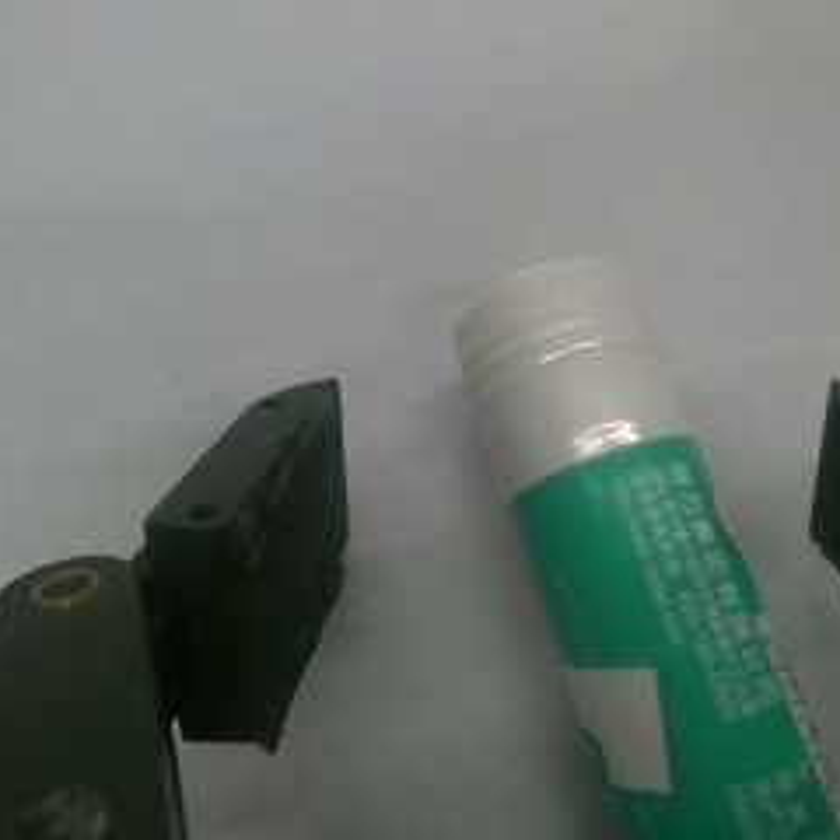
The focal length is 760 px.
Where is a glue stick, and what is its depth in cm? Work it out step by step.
Location: (691, 715)
Edge pixels: (548, 608), (727, 537)
Size in pixels = √((727 − 548)² + (608 − 537)²) = 193 px
Actual size ≈ 2.1 cm
Depth = focal length × actual size / size in pixels = 760 × 2.1 / 193 = 8.3 cm
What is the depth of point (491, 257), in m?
0.124
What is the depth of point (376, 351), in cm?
11.7
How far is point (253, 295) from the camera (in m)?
0.119
